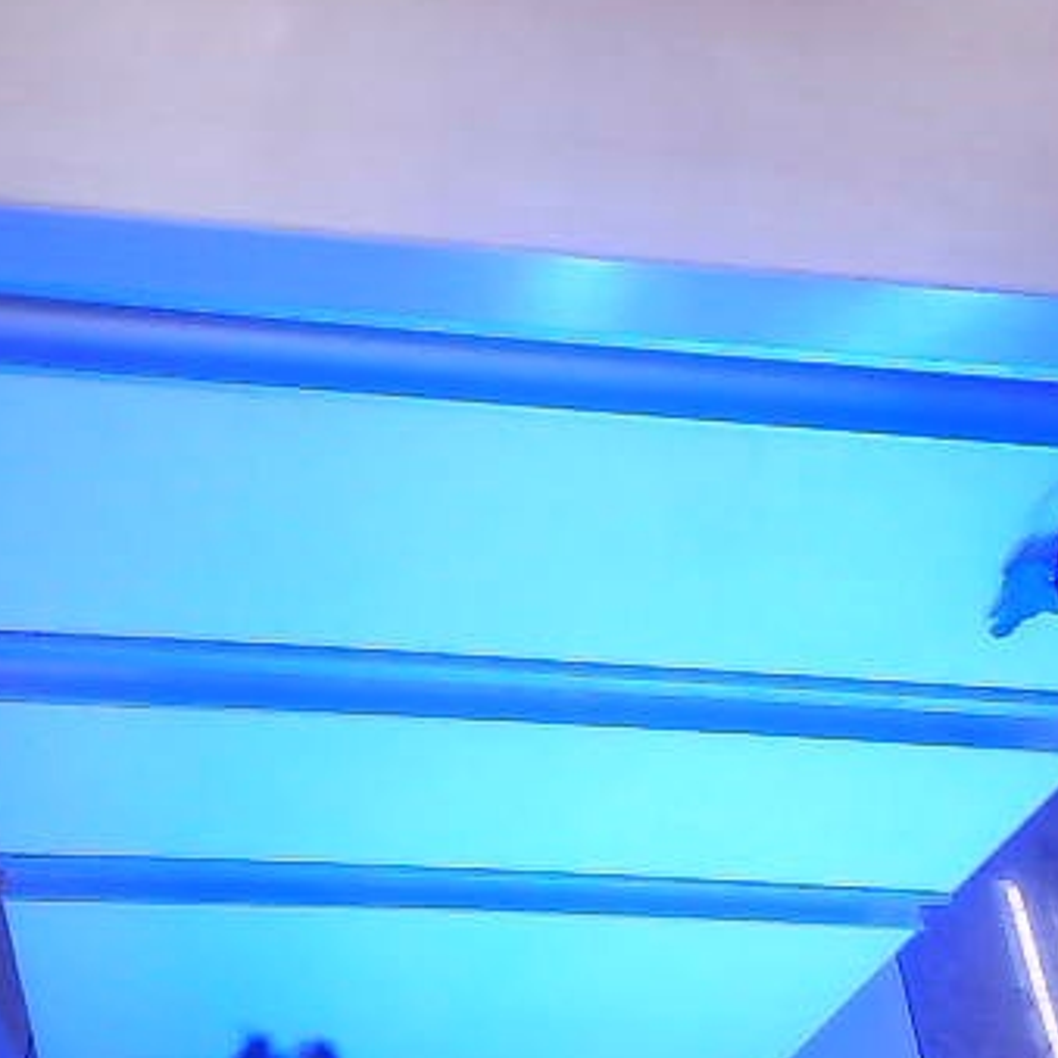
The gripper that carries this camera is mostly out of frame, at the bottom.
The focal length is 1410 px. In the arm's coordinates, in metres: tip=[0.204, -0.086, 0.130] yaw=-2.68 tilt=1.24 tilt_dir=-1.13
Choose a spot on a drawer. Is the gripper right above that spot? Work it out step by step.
Drawer: pixel (497, 532)
Spot straight below the gripper: below the image
Error right in the image ≈ 0.046 m
Error up in the image ≈ 0.236 m
Image right, in the arm's axes = (cos(yaw), sin(yaw)) = (cos(-2.68), sin(-2.68)) = (-0.895, -0.445)
Image up, in the arm's axes = (-sin(yaw), cos(yaw)) = (0.445, -0.895)
Move = error right × image right + error up × image up = 0.046 × (-0.895, -0.445) + 0.236 × (0.445, -0.895) = (0.064, -0.232) m
Goal = tip + move = (0.204, -0.086) + (0.064, -0.232) = (0.268, -0.318) m
Length of the move = √(0.064² + (-0.232)²) = 0.241 m
Lined up (within 0.02 m)? 0.241 ≥ 0.02, so no
